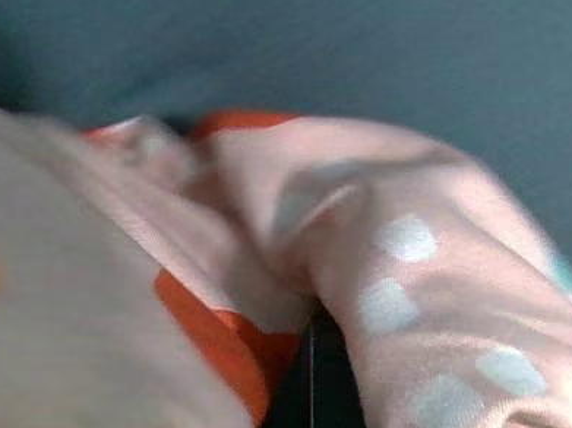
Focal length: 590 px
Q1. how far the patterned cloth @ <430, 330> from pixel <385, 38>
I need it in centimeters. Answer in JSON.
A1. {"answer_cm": 10.0}

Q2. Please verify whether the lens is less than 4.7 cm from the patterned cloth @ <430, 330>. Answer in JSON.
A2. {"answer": false}

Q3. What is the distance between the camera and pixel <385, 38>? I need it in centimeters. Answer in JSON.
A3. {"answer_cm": 15.4}

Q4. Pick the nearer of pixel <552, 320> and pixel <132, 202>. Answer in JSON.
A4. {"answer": "pixel <552, 320>"}

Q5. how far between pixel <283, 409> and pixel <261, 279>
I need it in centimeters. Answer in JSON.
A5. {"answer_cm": 3.4}

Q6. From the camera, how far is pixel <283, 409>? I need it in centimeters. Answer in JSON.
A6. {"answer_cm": 7.2}

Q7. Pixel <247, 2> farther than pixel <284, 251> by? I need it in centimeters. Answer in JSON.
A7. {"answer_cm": 3.8}

